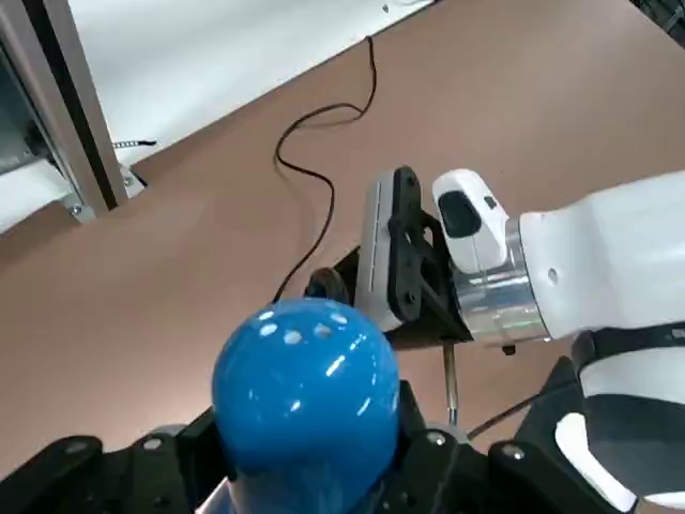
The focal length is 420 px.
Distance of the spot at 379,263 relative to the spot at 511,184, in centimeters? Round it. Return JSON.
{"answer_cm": 46}
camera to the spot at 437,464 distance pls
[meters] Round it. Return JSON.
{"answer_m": 0.09}
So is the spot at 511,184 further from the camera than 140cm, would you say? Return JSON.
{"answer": false}
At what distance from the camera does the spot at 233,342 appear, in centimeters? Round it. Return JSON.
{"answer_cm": 12}
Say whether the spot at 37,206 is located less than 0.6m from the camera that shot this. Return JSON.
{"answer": true}
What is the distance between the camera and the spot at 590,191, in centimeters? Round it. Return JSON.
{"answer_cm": 67}
